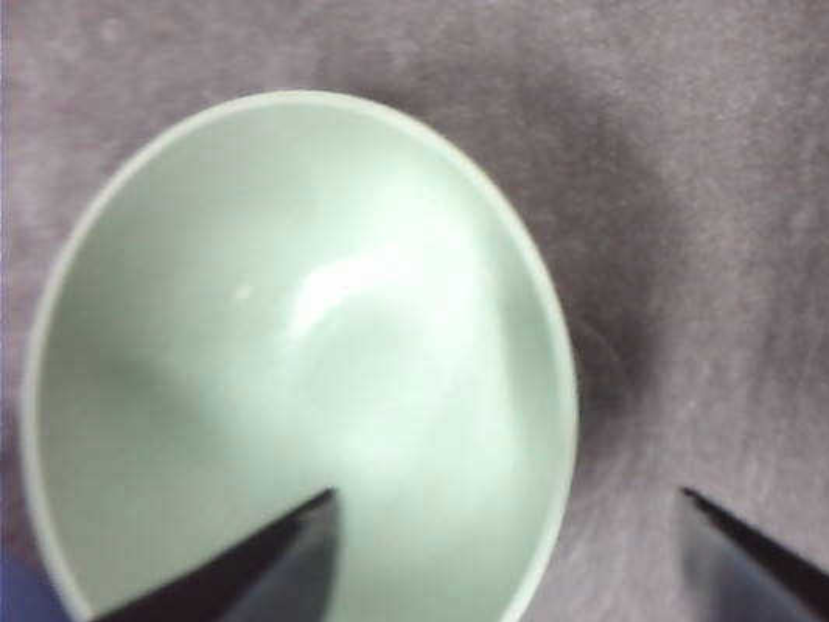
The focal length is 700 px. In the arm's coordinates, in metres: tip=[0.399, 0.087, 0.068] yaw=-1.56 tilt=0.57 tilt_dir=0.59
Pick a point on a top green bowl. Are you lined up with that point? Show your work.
Top green bowl: at (299, 302)
Spot straight below the gripper: (544, 497)
Offset right in the image ≈ -0.073 m
Offset up in the image ≈ 0.050 m
Image right, in the arm's axes = (cos(yaw), sin(yaw)) = (cos(-1.56), sin(-1.56)) = (0.011, -1.000)
Image up, in the arm's axes = (-sin(yaw), cos(yaw)) = (1.000, 0.011)
Move = offset right × image right + offset up × image up = -0.073 × (0.011, -1.000) + 0.050 × (1.000, 0.011) = (0.049, 0.074) m
New position = tip + move = (0.399, 0.087) + (0.049, 0.074) = (0.448, 0.161) m
Length of the move = √(0.049² + 0.074²) = 0.089 m
Lined up (within 0.02 m)? 0.089 ≥ 0.02, so no
